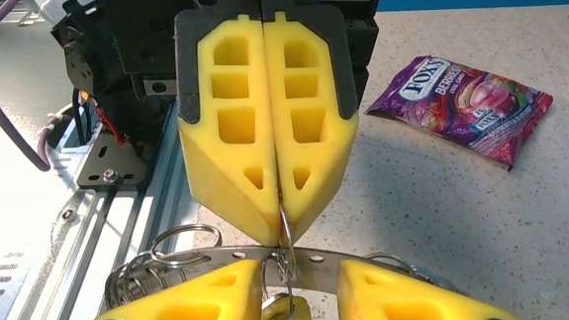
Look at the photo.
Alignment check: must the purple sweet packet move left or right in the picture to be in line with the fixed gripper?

left

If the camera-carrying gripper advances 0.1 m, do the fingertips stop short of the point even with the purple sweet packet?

yes

